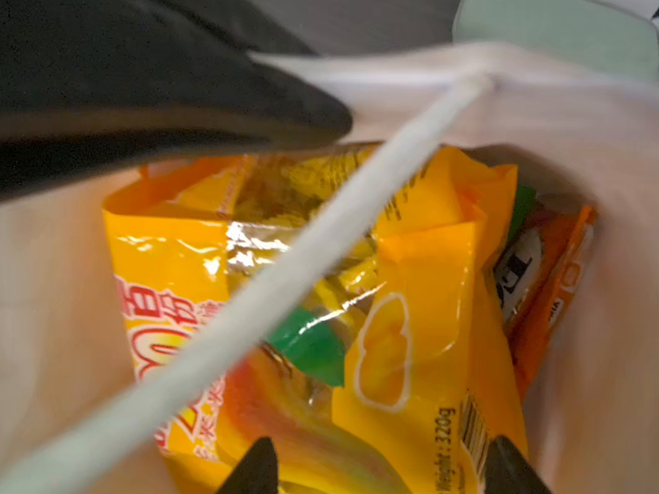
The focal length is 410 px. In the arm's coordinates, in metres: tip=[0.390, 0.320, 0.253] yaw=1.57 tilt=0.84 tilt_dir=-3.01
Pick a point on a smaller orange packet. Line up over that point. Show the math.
Smaller orange packet: at (553, 303)
Spot straight below the gripper: (423, 404)
Offset right in the picture ≈ 0.065 m
Offset up in the picture ≈ 0.044 m
Picture right, in the arm's axes = (cos(yaw), sin(yaw)) = (cos(1.57), sin(1.57)) = (0.001, 1.000)
Picture up, in the arm's axes = (-sin(yaw), cos(yaw)) = (-1.000, 0.001)
Move = offset right × picture right + offset up × picture up = 0.065 × (0.001, 1.000) + 0.044 × (-1.000, 0.001) = (-0.044, 0.065) m
Goal = tip + move = (0.390, 0.320) + (-0.044, 0.065) = (0.346, 0.385) m
Length of the move = √((-0.044)² + 0.065²) = 0.078 m
Lined up before moving (within 0.02 m)? 0.078 ≥ 0.02, so no
